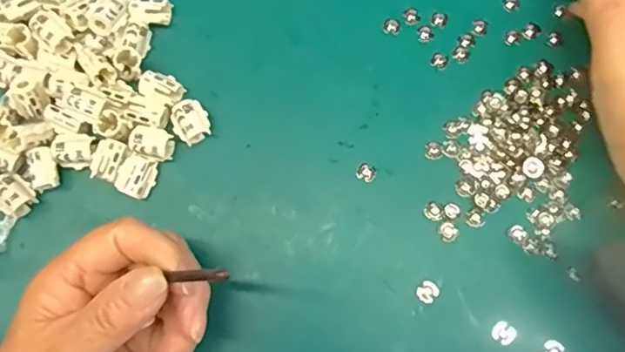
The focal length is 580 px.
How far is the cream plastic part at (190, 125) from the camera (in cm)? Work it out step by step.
Endpoints: (190, 99), (190, 146)
Actual size ≈ 2.7 cm
Size in the image = 146 − 99 = 47 px
Distance from the camera = focal length × actual size / size in the image = 580 × 2.7 / 47 = 33.3 cm
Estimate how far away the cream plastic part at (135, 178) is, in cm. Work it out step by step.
Endpoints: (143, 155), (130, 196)
Actual size ≈ 2.3 cm
Size in the image = √((143 − 130)² + (196 − 155)²) = 43 px
Distance from the camera = focal length × actual size / size in the image = 580 × 2.3 / 43 = 31.0 cm
